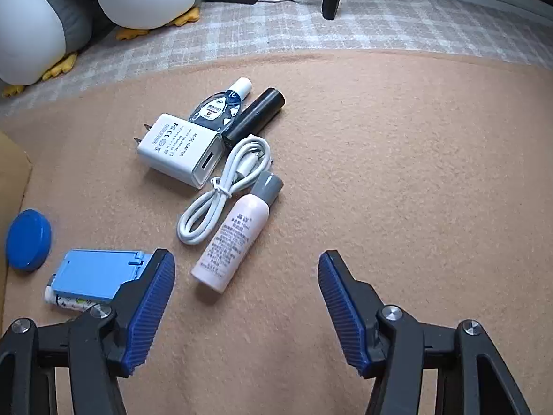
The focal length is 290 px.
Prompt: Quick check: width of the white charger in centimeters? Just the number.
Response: 3.7

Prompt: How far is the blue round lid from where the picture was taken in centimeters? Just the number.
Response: 17.5

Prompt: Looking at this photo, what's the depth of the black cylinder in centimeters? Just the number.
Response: 18.8

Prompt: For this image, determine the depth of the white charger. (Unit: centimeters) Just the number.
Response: 17.3

